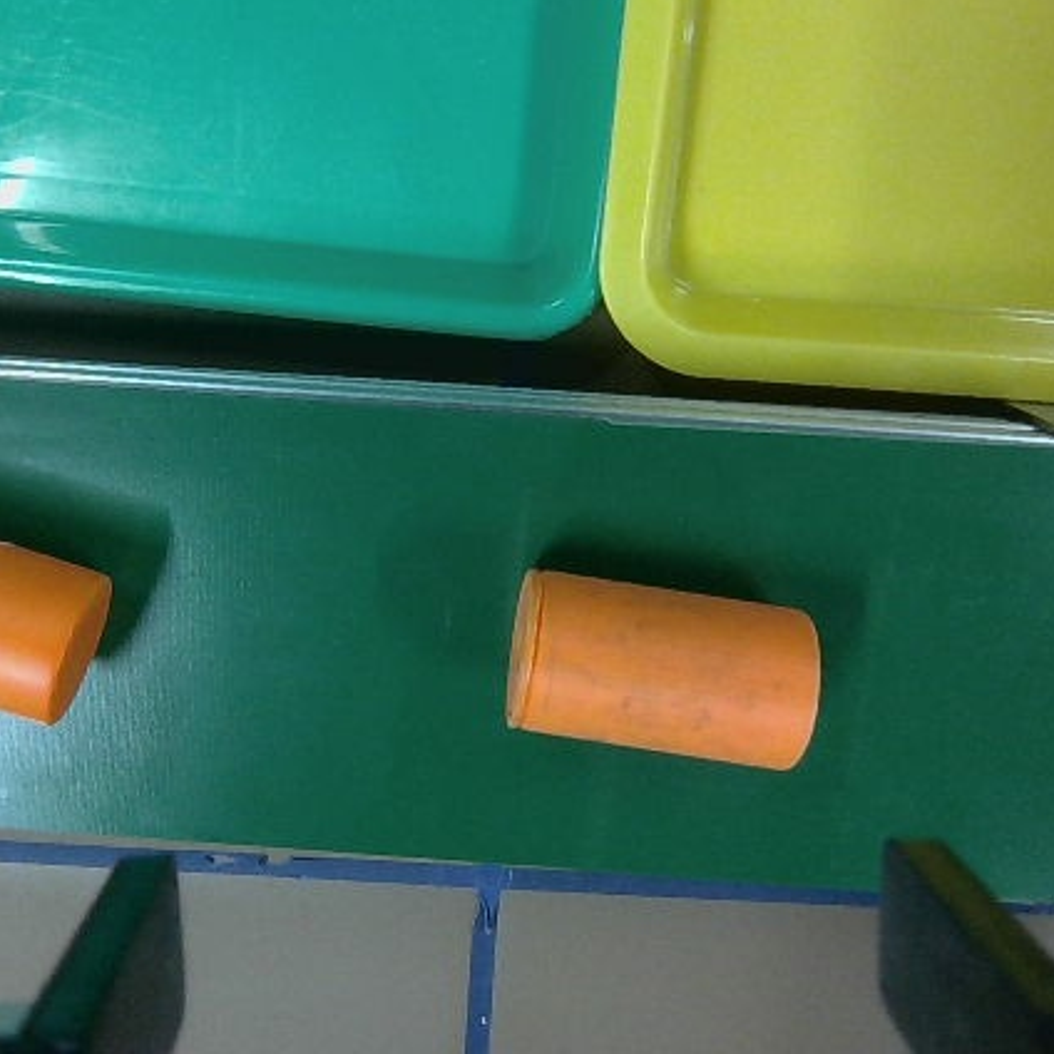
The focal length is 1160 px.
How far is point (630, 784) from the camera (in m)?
0.359
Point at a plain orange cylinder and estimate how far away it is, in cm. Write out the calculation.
Pixel: (617, 662)
Opposite edges: (513, 646), (818, 694)
Apparent span = sqrt((818 - 513)^2 + (694 - 646)^2) = 309 px
Physical span ≈ 8.4 cm
Depth = focal length * physical span / apparent span = 1160 * 8.4 / 309 = 31.5 cm
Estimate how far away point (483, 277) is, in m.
0.378
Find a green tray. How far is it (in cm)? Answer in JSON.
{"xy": [292, 90], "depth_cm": 37.2}
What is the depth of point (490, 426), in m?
0.330
